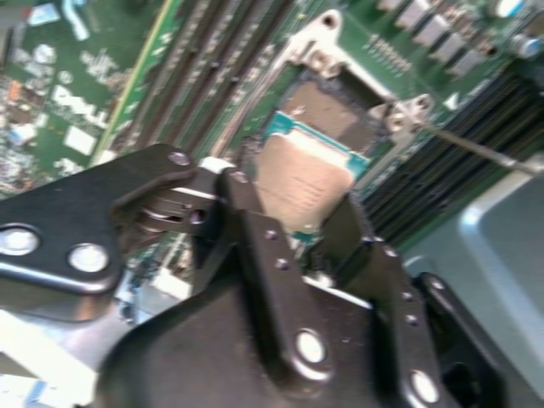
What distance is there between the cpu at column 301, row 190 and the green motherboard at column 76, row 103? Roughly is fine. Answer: Just about 114 mm.
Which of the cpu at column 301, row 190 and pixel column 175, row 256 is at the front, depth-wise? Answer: Going with the cpu at column 301, row 190.
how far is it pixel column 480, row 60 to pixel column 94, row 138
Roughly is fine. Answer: The distance is about 182 mm.
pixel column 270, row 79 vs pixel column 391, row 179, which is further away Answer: Looks like pixel column 391, row 179.
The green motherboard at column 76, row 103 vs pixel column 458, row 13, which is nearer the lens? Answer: Pixel column 458, row 13, by the look of it.
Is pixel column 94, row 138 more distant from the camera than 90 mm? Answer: Yes
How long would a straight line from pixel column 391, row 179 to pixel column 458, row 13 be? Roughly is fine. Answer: It comes to 76 mm.
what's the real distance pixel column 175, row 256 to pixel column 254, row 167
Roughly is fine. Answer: ~112 mm
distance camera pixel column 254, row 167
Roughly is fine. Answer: About 125 mm from the camera.
